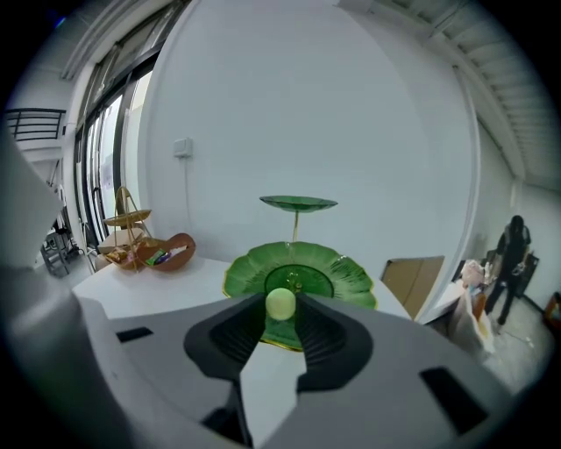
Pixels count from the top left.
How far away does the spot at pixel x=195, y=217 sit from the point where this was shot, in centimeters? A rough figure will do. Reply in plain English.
The spot at pixel x=195, y=217 has a depth from the camera of 59 cm.
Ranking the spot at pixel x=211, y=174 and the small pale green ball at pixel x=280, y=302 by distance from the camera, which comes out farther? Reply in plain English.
Comparing how far the spot at pixel x=211, y=174 and the small pale green ball at pixel x=280, y=302 are from the camera, the farther is the spot at pixel x=211, y=174.
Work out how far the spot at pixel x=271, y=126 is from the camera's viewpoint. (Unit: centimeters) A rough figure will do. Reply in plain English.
The spot at pixel x=271, y=126 sits 46 cm from the camera.
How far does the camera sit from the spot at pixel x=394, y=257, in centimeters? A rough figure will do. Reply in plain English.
From the lens, the spot at pixel x=394, y=257 is about 61 cm away.
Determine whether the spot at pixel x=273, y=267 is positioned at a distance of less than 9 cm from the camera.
no
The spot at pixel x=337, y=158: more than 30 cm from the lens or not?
yes
